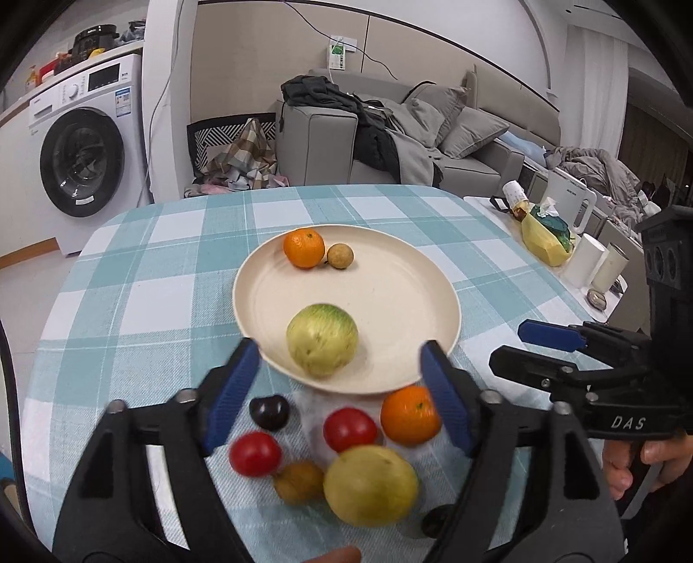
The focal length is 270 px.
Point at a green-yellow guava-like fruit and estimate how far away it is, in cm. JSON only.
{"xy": [322, 340], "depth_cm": 15.1}
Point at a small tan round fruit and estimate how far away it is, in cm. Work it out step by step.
Location: (340, 256)
Opposite edges: (326, 256), (354, 256)
Size in the image = 354 - 326 = 28 px
True size ≈ 2.7 cm
Depth = focal length * true size / size in the image = 270 * 2.7 / 28 = 26.0 cm
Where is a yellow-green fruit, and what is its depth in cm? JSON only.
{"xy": [370, 484], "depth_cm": 8.0}
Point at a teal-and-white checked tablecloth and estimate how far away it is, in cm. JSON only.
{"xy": [143, 303], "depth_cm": 20.6}
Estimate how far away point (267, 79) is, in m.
1.176
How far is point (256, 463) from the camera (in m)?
0.110
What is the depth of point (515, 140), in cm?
138.4
